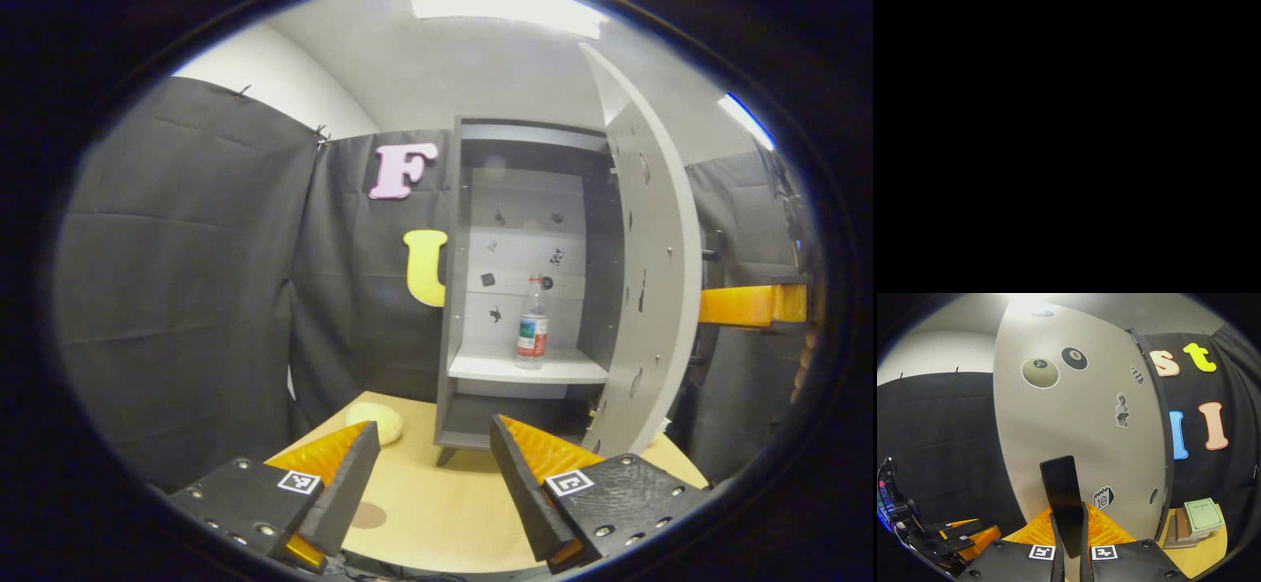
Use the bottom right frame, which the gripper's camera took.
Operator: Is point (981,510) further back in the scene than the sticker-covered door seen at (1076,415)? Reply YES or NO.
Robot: YES
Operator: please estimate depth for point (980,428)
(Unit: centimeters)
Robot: roughly 84.4 centimeters
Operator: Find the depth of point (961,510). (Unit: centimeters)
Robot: roughly 65.7 centimeters
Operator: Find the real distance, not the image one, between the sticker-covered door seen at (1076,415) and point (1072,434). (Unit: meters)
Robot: roughly 0.024 meters
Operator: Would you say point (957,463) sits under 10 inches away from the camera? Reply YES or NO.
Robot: NO
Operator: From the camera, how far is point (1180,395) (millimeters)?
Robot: roughly 605 millimeters
